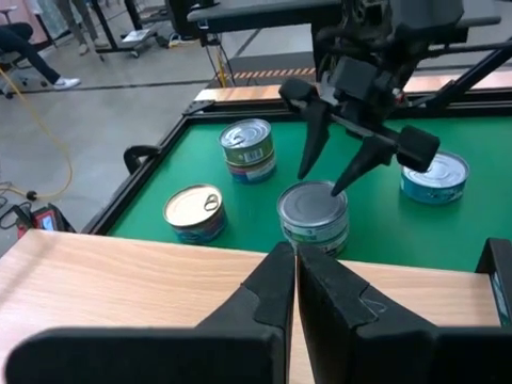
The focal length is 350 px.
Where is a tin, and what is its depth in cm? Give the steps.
Location: (194, 214)
Edges: (167, 222), (223, 208)
Size in pixels = √((223 − 167)² + (222 − 208)²) = 58 px
True size ≈ 7.9 cm
Distance from the camera = focal length × true size ÷ size in pixels = 350 × 7.9 ÷ 58 = 47.7 cm
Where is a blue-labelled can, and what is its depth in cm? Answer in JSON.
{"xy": [434, 187], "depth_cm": 44.7}
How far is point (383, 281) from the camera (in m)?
0.236
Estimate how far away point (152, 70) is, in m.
3.706
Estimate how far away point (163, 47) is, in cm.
425.3
